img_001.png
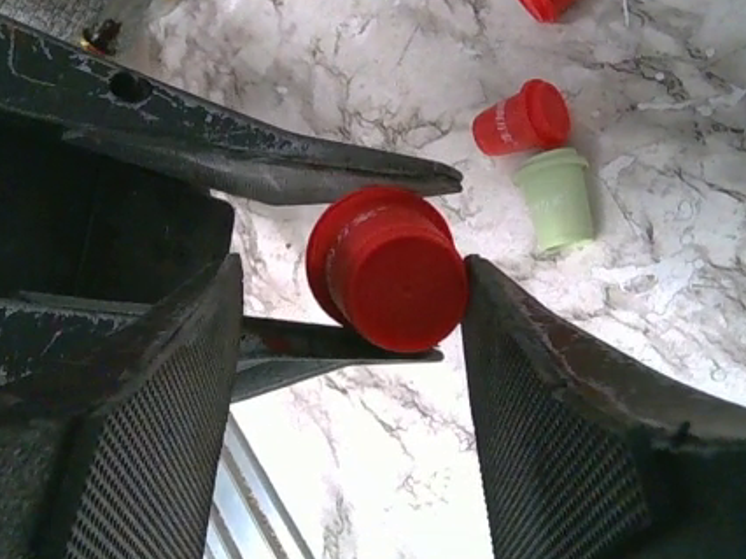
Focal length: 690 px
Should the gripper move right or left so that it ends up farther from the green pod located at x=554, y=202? Left
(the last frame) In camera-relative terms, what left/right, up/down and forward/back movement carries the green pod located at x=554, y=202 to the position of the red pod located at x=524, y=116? Left 9 mm, then up 41 mm, then forward 18 mm
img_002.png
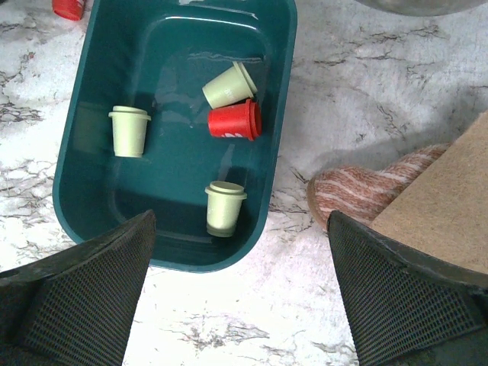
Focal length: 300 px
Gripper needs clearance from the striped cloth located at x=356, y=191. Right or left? Left
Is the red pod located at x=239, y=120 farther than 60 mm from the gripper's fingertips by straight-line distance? Yes
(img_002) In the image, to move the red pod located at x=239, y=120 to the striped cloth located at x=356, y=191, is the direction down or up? Down
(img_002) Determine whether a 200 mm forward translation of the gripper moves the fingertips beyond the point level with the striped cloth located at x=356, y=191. Yes
